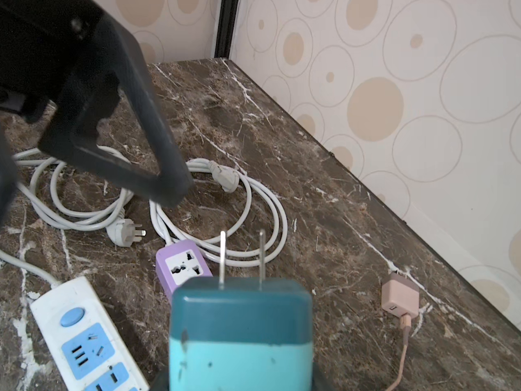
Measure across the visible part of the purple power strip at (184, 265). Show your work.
Actual size ≈ 5.3 cm
Opposite edges: (158, 278), (203, 257)
Apparent size = √((203 - 158)² + (278 - 257)²) = 50 px
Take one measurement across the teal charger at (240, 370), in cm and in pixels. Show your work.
Actual size ≈ 4.0 cm
Opposite edges: (169, 368), (311, 372)
Apparent size = √((311 - 169)² + (372 - 368)²) = 142 px
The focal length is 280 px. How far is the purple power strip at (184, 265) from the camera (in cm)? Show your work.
Depth = focal length × actual size / apparent size = 280 × 5.3 / 50 = 29.7 cm
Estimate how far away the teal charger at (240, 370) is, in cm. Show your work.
Depth = focal length × actual size / apparent size = 280 × 4.0 / 142 = 7.9 cm
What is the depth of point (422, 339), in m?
0.36
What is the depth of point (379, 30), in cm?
46.1
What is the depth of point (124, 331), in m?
0.29
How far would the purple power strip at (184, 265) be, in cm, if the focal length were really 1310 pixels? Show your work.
Depth = focal length × actual size / apparent size = 1310 × 5.3 / 50 = 138.9 cm
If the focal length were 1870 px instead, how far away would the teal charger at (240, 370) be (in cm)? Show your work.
Depth = focal length × actual size / apparent size = 1870 × 4.0 / 142 = 52.7 cm
